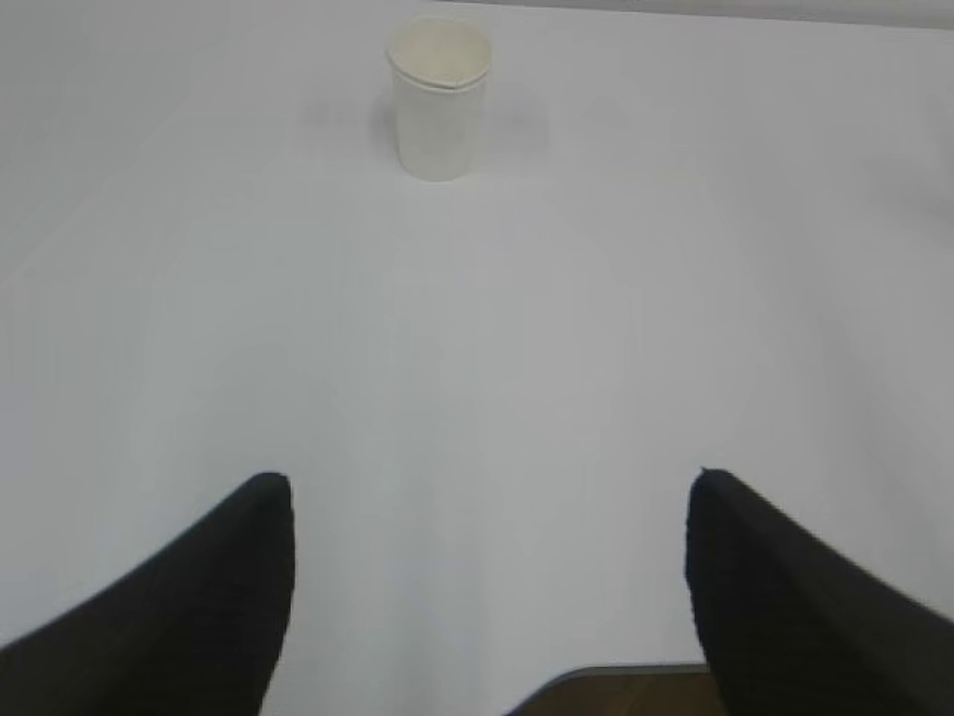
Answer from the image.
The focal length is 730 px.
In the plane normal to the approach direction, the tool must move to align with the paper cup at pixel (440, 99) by 28 mm left and 45 mm up.
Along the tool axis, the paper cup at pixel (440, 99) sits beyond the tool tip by 380 mm.
